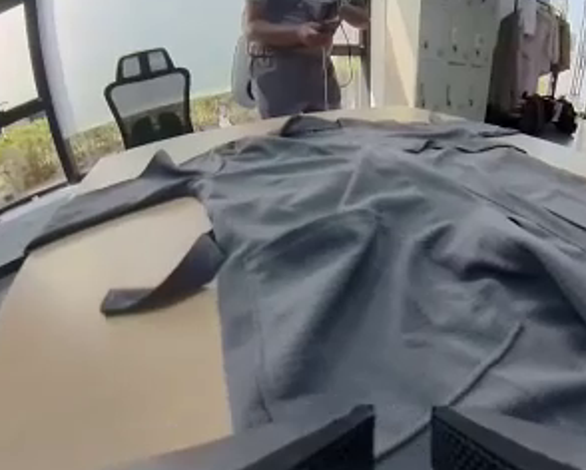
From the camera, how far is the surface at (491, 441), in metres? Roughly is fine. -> around 0.06 metres
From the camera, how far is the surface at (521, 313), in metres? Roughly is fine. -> around 0.14 metres
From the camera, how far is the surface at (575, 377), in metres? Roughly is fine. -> around 0.10 metres
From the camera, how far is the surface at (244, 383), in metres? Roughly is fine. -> around 0.15 metres
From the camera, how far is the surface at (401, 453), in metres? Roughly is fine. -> around 0.10 metres
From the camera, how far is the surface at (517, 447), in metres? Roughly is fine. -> around 0.06 metres
